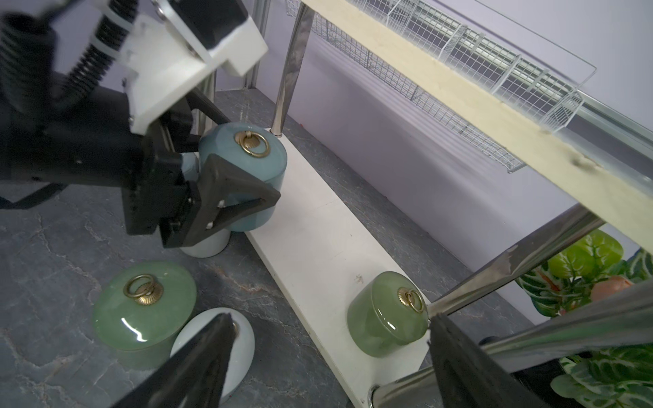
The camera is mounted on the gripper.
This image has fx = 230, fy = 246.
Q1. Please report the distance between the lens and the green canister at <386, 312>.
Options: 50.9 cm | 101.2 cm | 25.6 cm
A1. 25.6 cm

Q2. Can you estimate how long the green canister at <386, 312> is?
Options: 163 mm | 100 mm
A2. 100 mm

